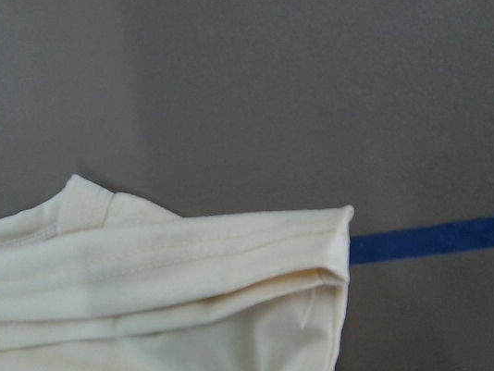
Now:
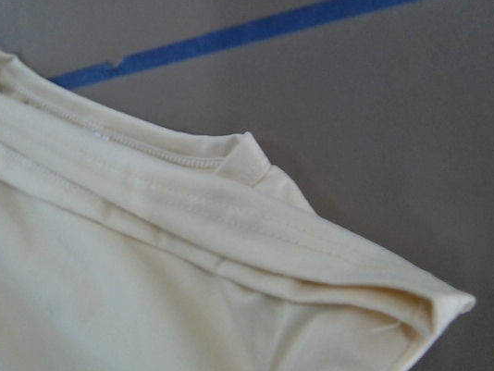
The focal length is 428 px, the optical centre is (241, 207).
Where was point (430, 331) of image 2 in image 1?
moved
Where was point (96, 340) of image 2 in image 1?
out of view
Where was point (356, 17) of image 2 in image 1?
[409, 258]
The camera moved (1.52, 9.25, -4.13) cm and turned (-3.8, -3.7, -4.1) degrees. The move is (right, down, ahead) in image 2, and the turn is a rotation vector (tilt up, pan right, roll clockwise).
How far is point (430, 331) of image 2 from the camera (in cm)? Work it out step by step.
In image 1: it moved, so can't triangulate
Depth: about 16.6 cm
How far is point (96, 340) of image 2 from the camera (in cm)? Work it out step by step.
In image 1: out of view, so can't triangulate
Depth: about 22.9 cm
